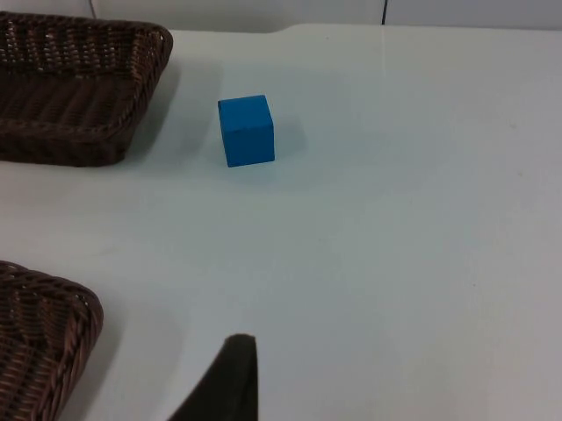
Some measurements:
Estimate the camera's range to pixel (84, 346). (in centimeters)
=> ~35.3 centimeters
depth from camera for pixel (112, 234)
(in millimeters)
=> ~492 millimeters
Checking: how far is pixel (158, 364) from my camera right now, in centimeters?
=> ~41.0 centimeters
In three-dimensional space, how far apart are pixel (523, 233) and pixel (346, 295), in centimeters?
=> ~17.7 centimeters
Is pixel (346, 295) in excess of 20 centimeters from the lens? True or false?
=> True
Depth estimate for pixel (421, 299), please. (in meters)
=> ~0.444 meters
